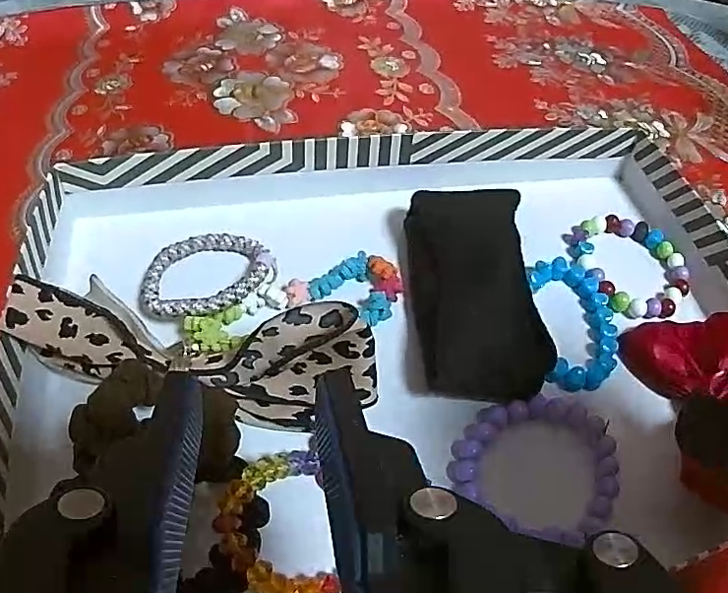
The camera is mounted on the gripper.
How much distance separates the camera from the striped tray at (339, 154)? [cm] 29.4 cm
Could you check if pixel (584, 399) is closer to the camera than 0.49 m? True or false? true
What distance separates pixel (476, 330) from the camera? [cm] 23.7 cm
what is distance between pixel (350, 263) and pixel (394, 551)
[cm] 20.6 cm
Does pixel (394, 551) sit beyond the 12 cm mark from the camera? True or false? false
